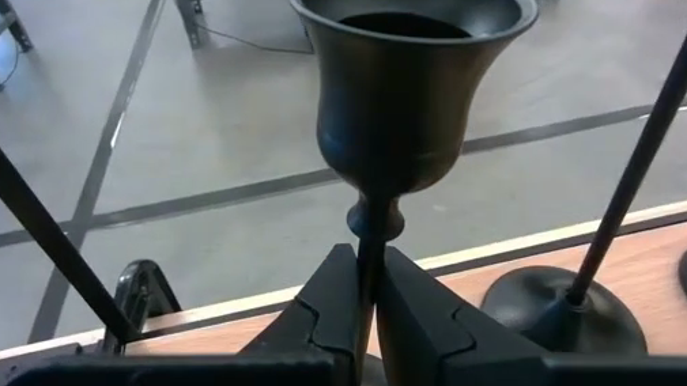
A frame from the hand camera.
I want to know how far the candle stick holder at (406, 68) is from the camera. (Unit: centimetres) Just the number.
7
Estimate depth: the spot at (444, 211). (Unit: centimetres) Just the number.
143
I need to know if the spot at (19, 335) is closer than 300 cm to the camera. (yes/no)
Yes
